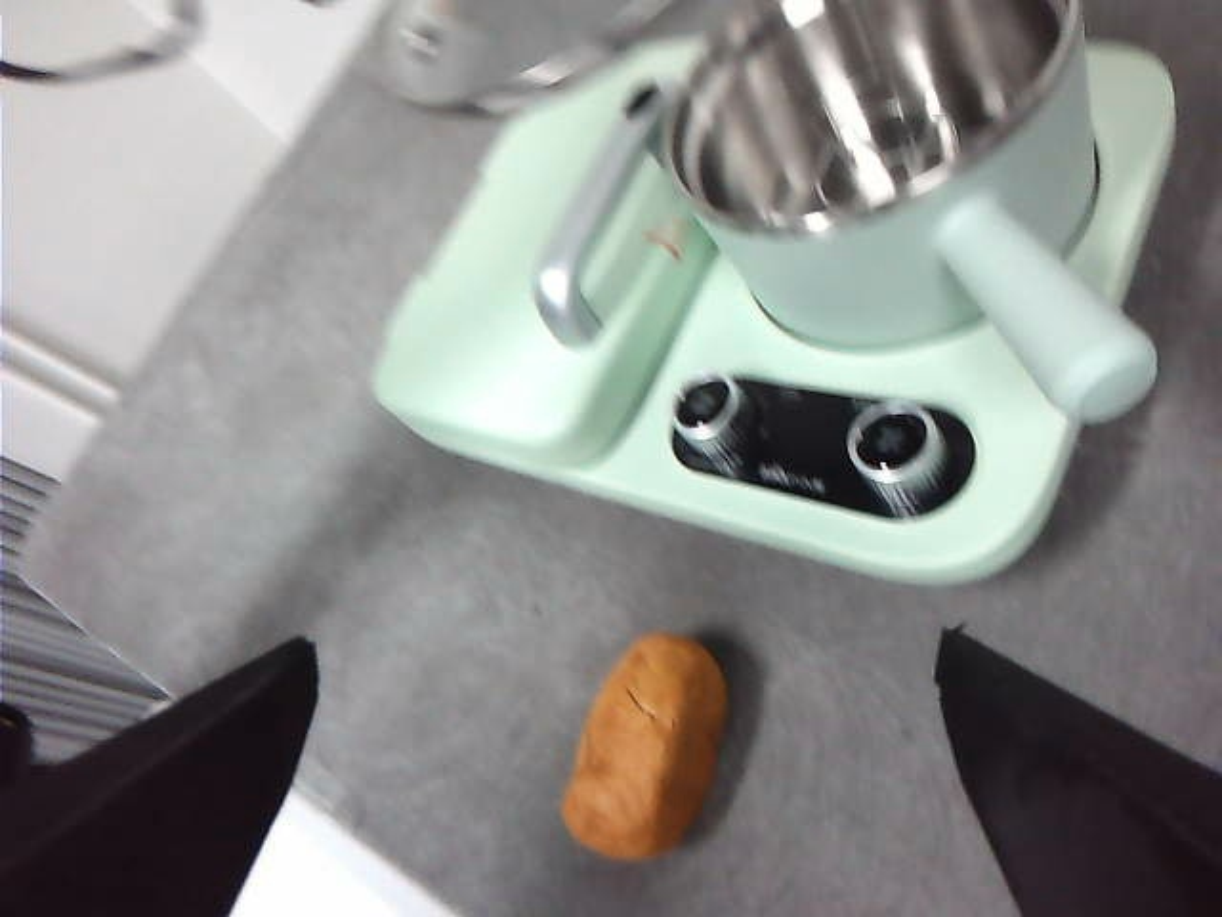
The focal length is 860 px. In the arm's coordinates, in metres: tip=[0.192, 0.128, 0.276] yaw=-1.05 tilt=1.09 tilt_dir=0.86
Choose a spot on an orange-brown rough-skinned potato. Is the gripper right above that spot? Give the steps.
Orange-brown rough-skinned potato: pixel (652, 736)
Going straight down, the gripper lands at: (1015, 907)
Error right in the image ≈ -0.112 m
Error up in the image ≈ 0.061 m
Image right, in the arm's axes = (cos(yaw), sin(yaw)) = (cos(-1.05), sin(-1.05)) = (0.498, -0.867)
Image up, in the arm's axes = (-sin(yaw), cos(yaw)) = (0.867, 0.498)
Move = error right × image right + error up × image up = -0.112 × (0.498, -0.867) + 0.061 × (0.867, 0.498) = (-0.003, 0.127) m
New position = tip + move = (0.192, 0.128) + (-0.003, 0.127) = (0.189, 0.255) m
Length of the move = √((-0.003)² + 0.127²) = 0.127 m
Lined up (within 0.02 m)? 0.127 ≥ 0.02, so no
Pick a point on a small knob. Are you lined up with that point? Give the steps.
Small knob: pixel (898, 447)
Going straight down, the gripper lands at: (1015, 907)
Error right in the image ≈ 0.010 m (measured in the arm's xy plane; from this camera angle, the point appears left of the landing spot)
Error up in the image ≈ 0.141 m
Image right, in the arm's axes = (cos(yaw), sin(yaw)) = (cos(-1.05), sin(-1.05)) = (0.498, -0.867)
Image up, in the arm's axes = (-sin(yaw), cos(yaw)) = (0.867, 0.498)
Move = error right × image right + error up × image up = 0.010 × (0.498, -0.867) + 0.141 × (0.867, 0.498) = (0.127, 0.062) m
New position = tip + move = (0.192, 0.128) + (0.127, 0.062) = (0.319, 0.190) m
Length of the move = √(0.127² + 0.062²) = 0.141 m
Lined up (within 0.02 m)? 0.141 ≥ 0.02, so no
